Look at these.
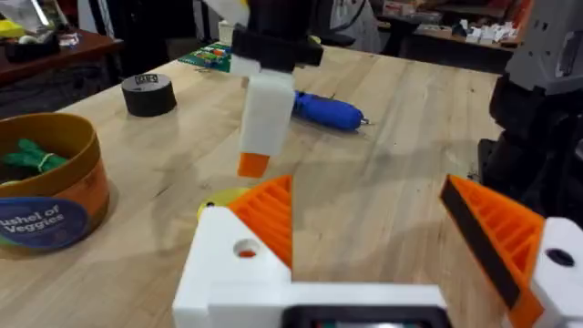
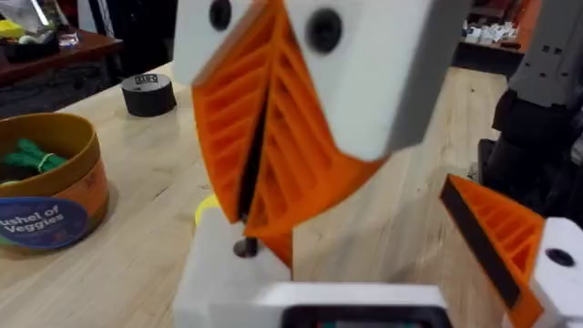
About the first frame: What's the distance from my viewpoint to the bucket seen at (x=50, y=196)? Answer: The bucket seen at (x=50, y=196) sits about 305 millimetres away.
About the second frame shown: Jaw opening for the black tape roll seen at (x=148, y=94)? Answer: Close to 83 millimetres.
